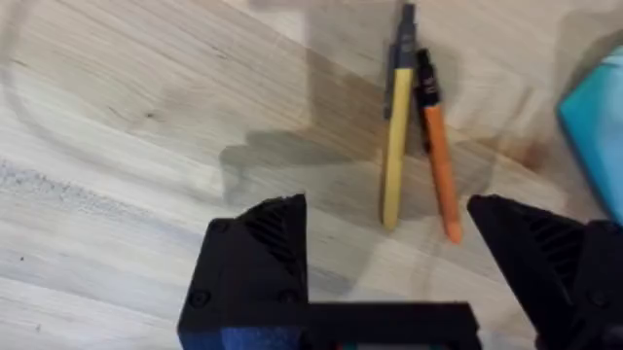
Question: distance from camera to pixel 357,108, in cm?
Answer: 21.8 cm

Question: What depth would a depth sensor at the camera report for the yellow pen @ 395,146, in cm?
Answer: 22.2 cm

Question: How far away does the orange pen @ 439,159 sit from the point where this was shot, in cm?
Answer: 23.0 cm

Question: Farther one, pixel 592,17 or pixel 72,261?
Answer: pixel 72,261

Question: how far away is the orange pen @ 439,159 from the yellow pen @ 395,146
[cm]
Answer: 3.2 cm

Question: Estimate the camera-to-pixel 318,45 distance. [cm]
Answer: 20.0 cm

